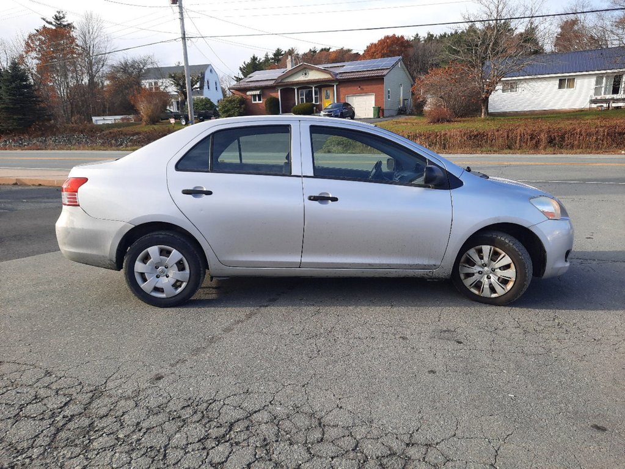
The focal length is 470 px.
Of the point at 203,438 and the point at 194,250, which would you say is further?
the point at 194,250

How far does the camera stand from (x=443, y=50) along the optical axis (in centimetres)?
4056

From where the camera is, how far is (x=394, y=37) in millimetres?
65938

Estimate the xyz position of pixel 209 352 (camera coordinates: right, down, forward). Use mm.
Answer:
(-790, 905, 3619)

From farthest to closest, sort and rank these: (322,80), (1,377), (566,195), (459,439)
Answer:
(322,80)
(566,195)
(1,377)
(459,439)

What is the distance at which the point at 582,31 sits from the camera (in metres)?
46.6

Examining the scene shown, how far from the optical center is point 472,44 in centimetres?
3070

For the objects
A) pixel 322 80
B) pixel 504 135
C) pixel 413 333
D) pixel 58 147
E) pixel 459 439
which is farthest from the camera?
pixel 322 80

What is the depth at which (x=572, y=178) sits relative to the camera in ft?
42.6

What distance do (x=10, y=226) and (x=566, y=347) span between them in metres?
8.63

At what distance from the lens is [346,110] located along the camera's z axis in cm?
3925

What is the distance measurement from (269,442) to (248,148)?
2.74 meters

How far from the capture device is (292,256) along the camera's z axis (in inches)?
174

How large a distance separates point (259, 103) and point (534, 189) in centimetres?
4739

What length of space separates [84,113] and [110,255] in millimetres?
51805

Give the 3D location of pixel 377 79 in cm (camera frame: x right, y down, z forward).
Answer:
(603, -1443, 4406)

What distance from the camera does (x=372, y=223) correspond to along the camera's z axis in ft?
14.1

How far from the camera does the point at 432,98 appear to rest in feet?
108

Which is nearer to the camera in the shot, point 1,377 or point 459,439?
point 459,439

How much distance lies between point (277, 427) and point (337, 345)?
110cm

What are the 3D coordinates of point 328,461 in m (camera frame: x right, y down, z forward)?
(0.09, 1.18, 2.46)

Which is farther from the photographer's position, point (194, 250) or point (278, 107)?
point (278, 107)

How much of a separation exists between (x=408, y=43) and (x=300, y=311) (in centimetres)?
6840
